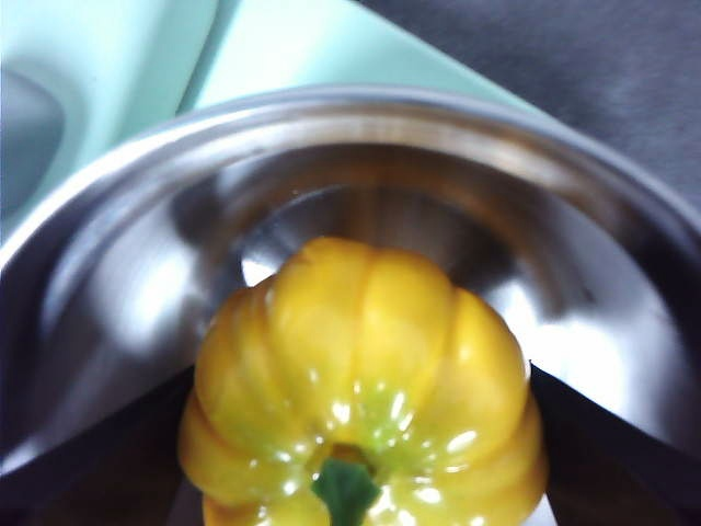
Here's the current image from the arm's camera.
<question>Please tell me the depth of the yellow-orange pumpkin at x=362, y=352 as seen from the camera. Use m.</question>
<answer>0.081 meters.</answer>
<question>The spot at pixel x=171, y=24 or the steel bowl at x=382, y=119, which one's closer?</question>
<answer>The steel bowl at x=382, y=119.</answer>
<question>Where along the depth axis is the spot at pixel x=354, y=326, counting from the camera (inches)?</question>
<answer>3.3 inches.</answer>
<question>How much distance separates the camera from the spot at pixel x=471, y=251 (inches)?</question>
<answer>5.7 inches.</answer>
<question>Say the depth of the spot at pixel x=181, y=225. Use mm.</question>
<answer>131 millimeters.</answer>
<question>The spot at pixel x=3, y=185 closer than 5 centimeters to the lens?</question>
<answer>Nope.</answer>
